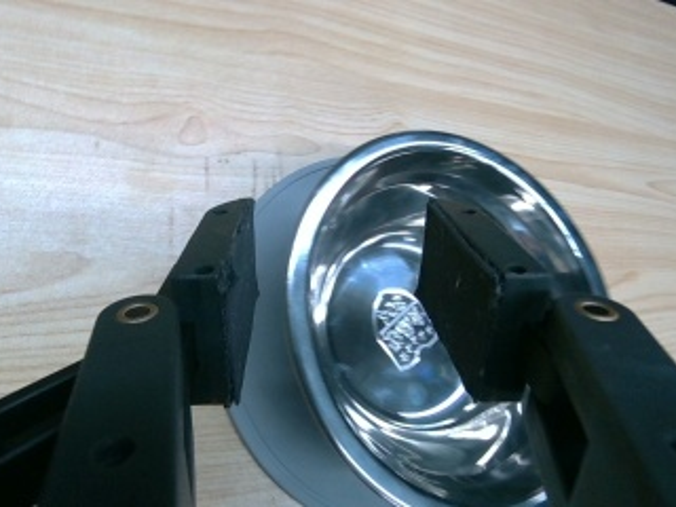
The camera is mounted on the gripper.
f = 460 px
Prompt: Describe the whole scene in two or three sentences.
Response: A shiny metal bowl with a pale emblem on its inside bottom sits tilted on a flat grey round disc. Both rest on a light wood-grain surface. The two black fingers of a gripper reach in from the bottom of the view, with the right one over the bowl.

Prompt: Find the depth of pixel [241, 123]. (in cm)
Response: 19.9

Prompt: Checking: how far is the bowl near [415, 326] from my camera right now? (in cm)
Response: 20.3

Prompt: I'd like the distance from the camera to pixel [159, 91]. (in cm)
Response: 18.7

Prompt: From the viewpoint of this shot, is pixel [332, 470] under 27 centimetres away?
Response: yes

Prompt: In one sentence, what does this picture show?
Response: It shows a gripper's two black fingers positioned around the rim of a shiny metal bowl that rests on a grey round disc on a light wood-grain surface.

